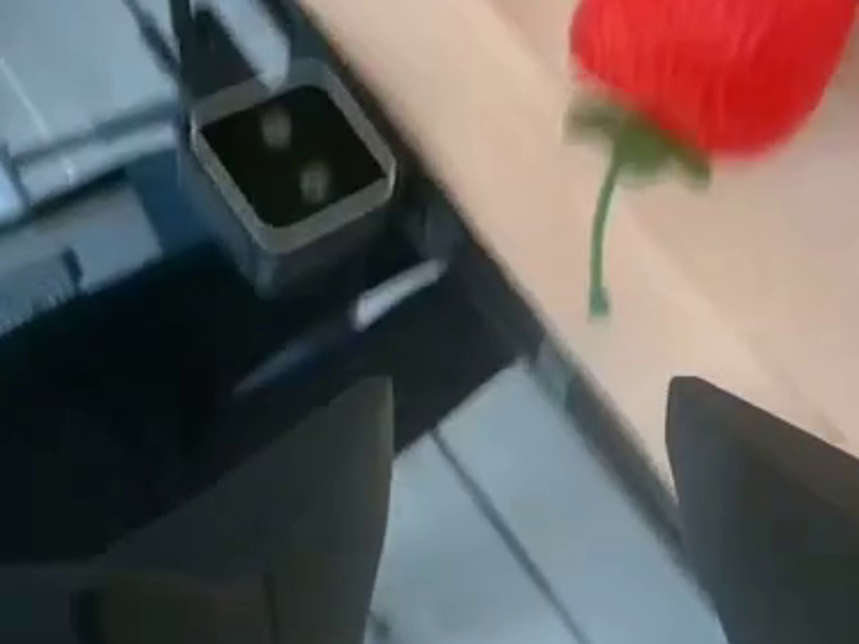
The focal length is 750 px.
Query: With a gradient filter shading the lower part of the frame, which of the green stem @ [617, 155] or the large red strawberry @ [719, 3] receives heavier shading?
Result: The green stem
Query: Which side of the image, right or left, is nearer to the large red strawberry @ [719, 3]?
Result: Right
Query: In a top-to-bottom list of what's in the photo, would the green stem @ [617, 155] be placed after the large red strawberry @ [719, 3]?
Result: Yes
